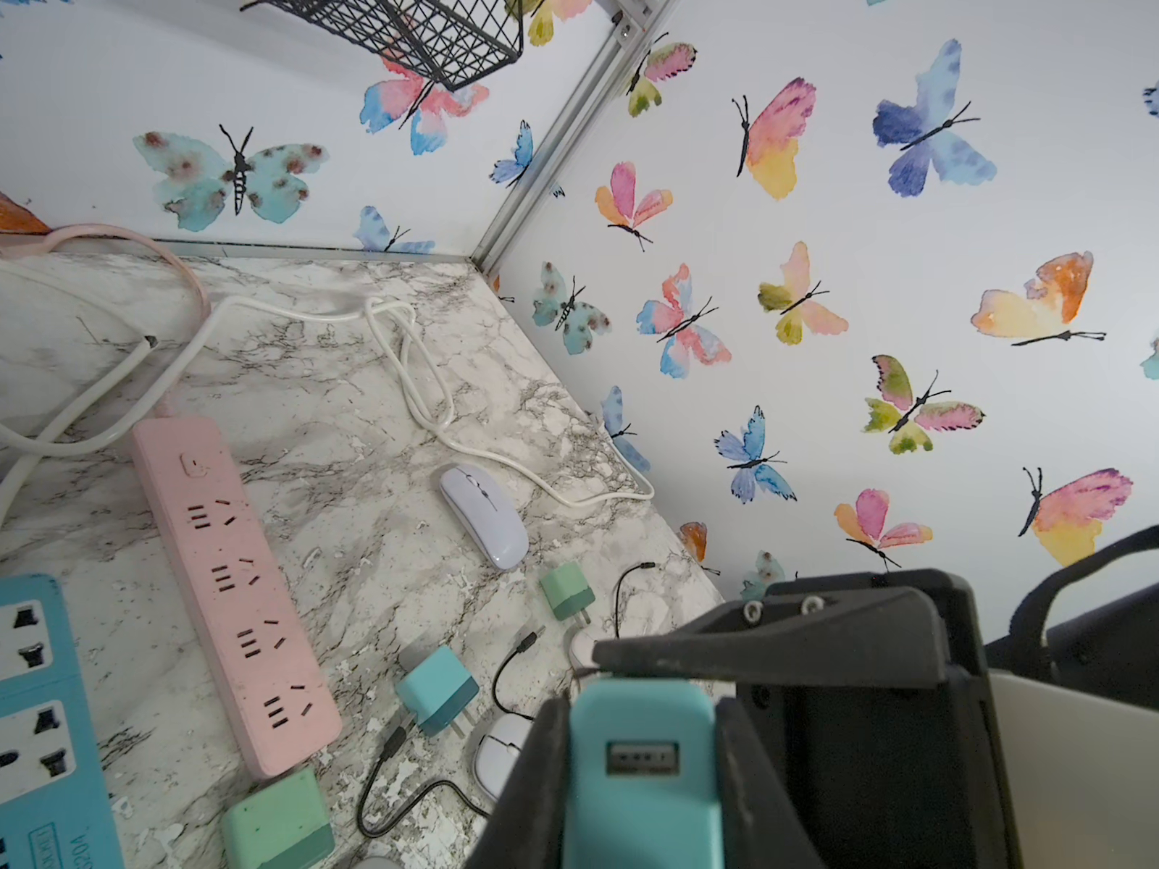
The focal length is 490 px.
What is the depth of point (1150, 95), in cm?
47.6
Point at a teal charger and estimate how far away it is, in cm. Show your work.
Location: (435, 689)
Endpoints: (416, 667), (457, 715)
Apparent size = sqrt((457 - 416)**2 + (715 - 667)**2) = 63 px
Real size ~ 4.5 cm
Distance from the camera = focal length * real size / apparent size = 490 * 4.5 / 63 = 35.0 cm
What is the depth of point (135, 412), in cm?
32.1
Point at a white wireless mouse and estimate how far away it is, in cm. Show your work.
Location: (474, 493)
Endpoints: (455, 466), (520, 560)
Apparent size = sqrt((520 - 455)**2 + (560 - 466)**2) = 114 px
Real size ~ 11.2 cm
Distance from the camera = focal length * real size / apparent size = 490 * 11.2 / 114 = 48.1 cm
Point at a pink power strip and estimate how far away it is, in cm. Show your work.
Location: (280, 707)
Endpoints: (170, 418), (301, 761)
Apparent size = sqrt((301 - 170)**2 + (761 - 418)**2) = 367 px
Real size ~ 23.0 cm
Distance from the camera = focal length * real size / apparent size = 490 * 23.0 / 367 = 30.7 cm
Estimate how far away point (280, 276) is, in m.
0.49
